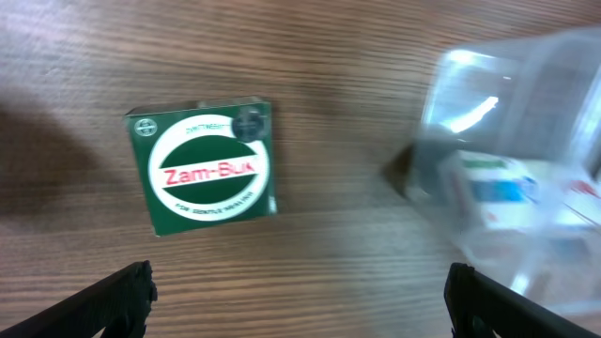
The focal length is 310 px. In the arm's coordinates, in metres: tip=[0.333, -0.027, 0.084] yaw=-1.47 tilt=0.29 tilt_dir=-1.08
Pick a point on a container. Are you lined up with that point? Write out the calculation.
Container: at (505, 148)
Going straight down, the gripper lands at: (263, 188)
Offset right in the image ≈ 0.190 m
Offset up in the image ≈ 0.002 m
Image right, in the arm's axes = (cos(yaw), sin(yaw)) = (cos(-1.47), sin(-1.47)) = (0.101, -0.995)
Image up, in the arm's axes = (-sin(yaw), cos(yaw)) = (0.995, 0.101)
Move = offset right × image right + offset up × image up = 0.190 × (0.101, -0.995) + 0.002 × (0.995, 0.101) = (0.021, -0.189) m
New position = tip + move = (0.333, -0.027) + (0.021, -0.189) = (0.354, -0.216) m
Length of the move = √(0.021² + (-0.189)²) = 0.190 m
Lined up (within 0.02 m)? 0.190 ≥ 0.02, so no
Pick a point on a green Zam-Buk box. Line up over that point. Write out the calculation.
Green Zam-Buk box: at (201, 140)
Going straight down, the gripper lands at: (263, 188)
Offset right in the image ≈ -0.029 m
Offset up in the image ≈ 0.028 m
Image right, in the arm's axes = (cos(yaw), sin(yaw)) = (cos(-1.47), sin(-1.47)) = (0.101, -0.995)
Image up, in the arm's axes = (-sin(yaw), cos(yaw)) = (0.995, 0.101)
Move = offset right × image right + offset up × image up = -0.029 × (0.101, -0.995) + 0.028 × (0.995, 0.101) = (0.025, 0.032) m
New position = tip + move = (0.333, -0.027) + (0.025, 0.032) = (0.358, 0.005) m
Length of the move = √(0.025² + 0.032²) = 0.041 m
Lined up already (within 0.02 m)? 0.041 ≥ 0.02, so no
